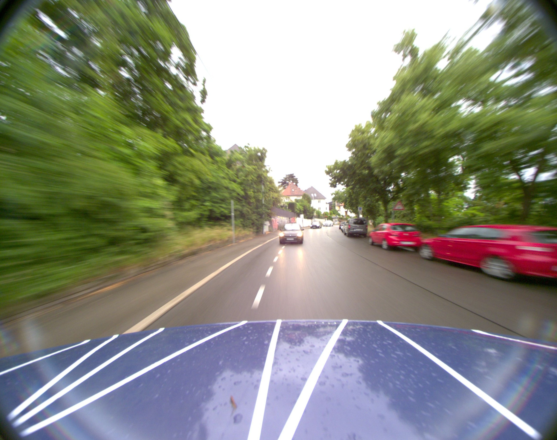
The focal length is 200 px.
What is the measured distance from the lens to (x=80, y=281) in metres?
4.21

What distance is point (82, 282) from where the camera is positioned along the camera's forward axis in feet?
14.0

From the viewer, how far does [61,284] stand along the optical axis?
3.68 m

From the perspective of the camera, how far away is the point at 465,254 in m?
5.90

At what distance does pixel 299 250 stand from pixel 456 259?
22.7 feet

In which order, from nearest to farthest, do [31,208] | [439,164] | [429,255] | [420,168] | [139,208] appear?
[31,208]
[139,208]
[429,255]
[439,164]
[420,168]

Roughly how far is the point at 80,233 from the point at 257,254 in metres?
6.57

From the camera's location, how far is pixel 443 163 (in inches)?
384

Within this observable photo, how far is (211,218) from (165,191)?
7565mm

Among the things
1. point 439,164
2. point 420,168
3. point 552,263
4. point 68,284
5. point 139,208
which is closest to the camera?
point 68,284

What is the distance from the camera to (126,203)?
5.10 metres

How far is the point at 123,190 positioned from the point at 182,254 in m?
3.47

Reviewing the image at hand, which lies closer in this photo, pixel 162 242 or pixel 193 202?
pixel 162 242

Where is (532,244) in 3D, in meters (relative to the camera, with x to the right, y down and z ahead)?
(5.94, 0.53, 4.60)

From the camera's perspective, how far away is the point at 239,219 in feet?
58.8

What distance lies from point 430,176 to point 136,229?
12565 mm

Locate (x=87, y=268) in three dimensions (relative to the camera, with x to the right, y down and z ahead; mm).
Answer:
(-4304, 1042, 4392)

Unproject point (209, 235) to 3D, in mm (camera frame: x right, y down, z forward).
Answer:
(-3553, 669, 9921)

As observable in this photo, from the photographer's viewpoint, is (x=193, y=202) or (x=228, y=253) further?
(x=193, y=202)

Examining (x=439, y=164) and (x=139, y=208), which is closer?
(x=139, y=208)

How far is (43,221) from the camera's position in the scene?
379 cm

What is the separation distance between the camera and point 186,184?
9941mm

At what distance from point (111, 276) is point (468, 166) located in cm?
1262
